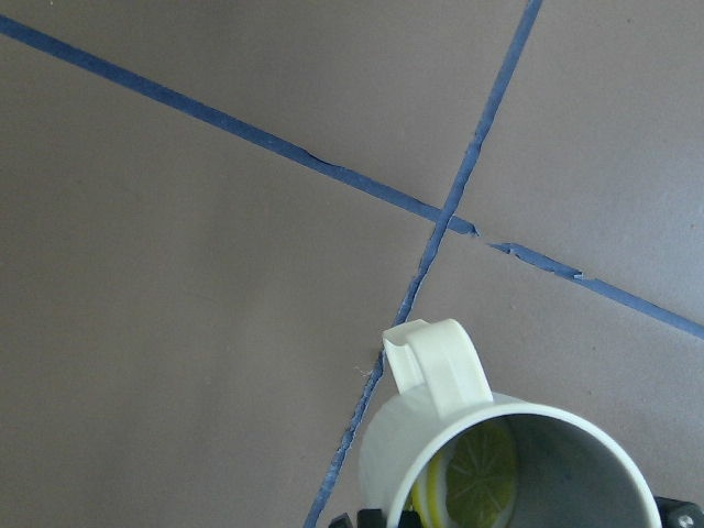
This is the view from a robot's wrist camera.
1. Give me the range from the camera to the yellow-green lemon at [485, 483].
218 mm
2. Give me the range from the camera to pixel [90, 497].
355 mm
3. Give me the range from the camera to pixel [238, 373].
362 mm
